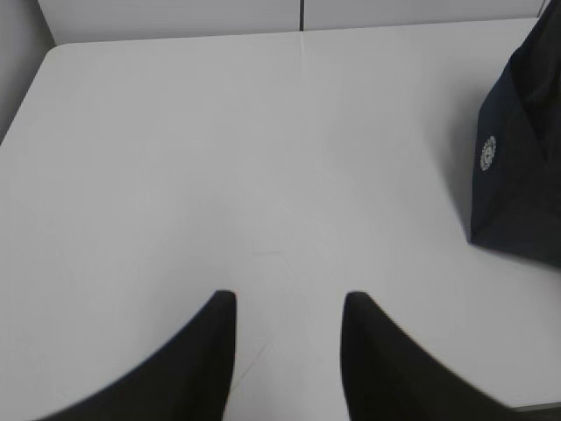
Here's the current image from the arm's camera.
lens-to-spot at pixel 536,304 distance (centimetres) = 37.6
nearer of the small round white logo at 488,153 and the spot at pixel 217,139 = small round white logo at 488,153
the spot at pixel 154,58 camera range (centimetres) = 64.6
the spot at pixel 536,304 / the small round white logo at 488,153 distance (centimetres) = 14.2
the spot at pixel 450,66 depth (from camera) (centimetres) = 63.0
